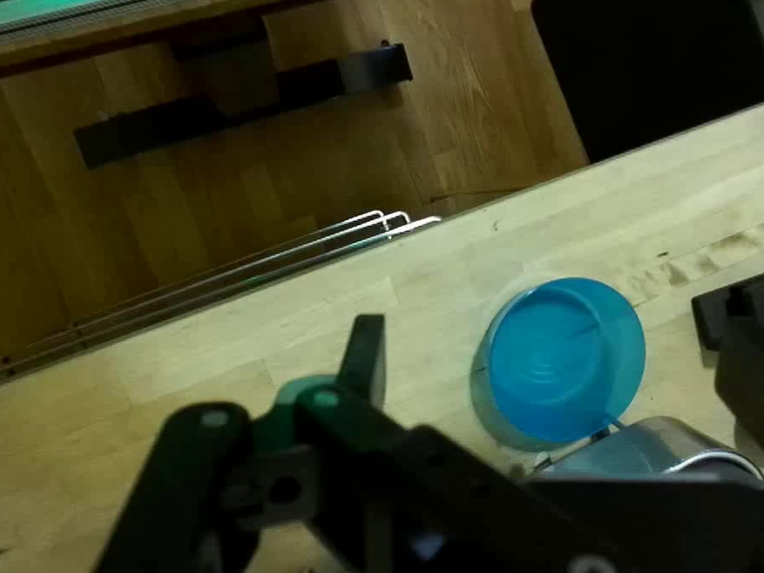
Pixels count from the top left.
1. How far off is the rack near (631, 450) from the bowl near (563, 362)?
About 9.1 cm
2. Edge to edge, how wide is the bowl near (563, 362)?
About 11.5 cm
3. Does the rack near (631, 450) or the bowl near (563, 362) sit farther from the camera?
The bowl
